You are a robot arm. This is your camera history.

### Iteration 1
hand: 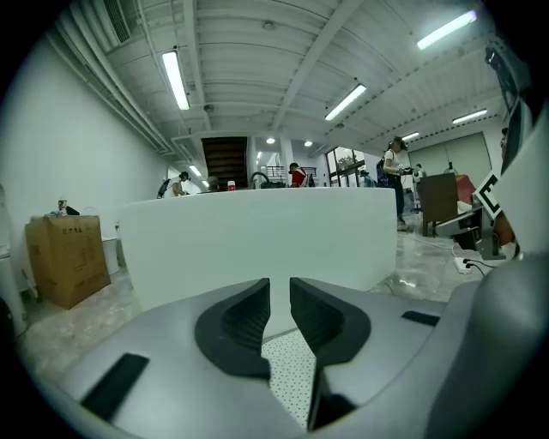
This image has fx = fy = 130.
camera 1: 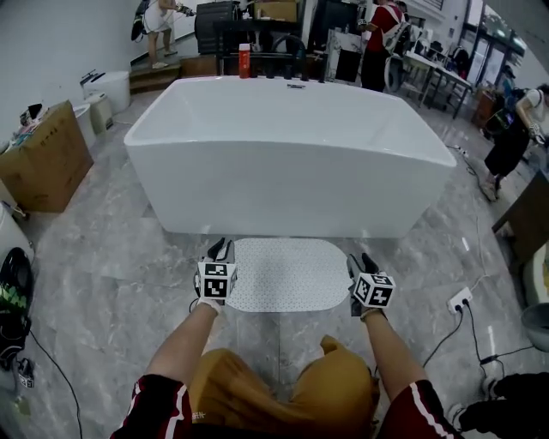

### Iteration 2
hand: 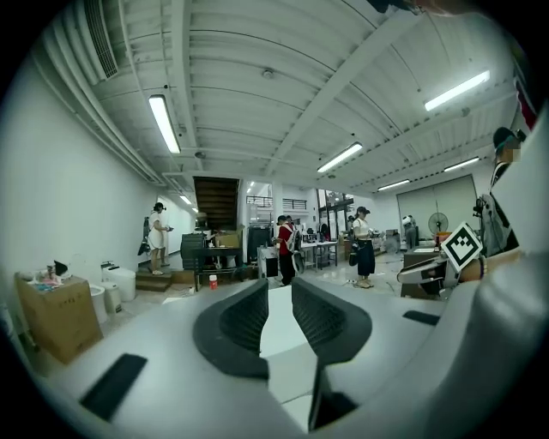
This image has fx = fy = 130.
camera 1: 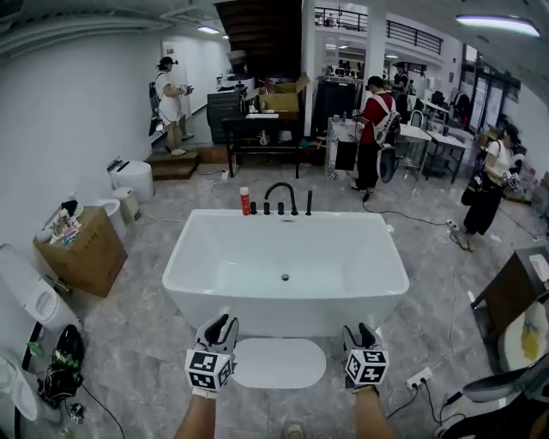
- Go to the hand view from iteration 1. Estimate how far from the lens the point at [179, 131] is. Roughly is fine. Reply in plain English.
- The camera is 2.40 m from the point at [179, 131].
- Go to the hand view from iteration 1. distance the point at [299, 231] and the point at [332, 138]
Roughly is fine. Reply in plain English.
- They're about 4.65 m apart.
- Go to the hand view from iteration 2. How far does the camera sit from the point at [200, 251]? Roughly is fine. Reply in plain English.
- About 2.21 m from the camera.
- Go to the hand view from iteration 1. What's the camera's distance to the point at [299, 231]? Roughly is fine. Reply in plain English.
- I'd say 0.45 m.
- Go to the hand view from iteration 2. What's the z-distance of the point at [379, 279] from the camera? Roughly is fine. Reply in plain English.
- Around 2.21 m.
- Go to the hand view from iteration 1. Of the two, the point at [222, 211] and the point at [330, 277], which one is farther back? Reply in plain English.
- The point at [330, 277] lies farther out.
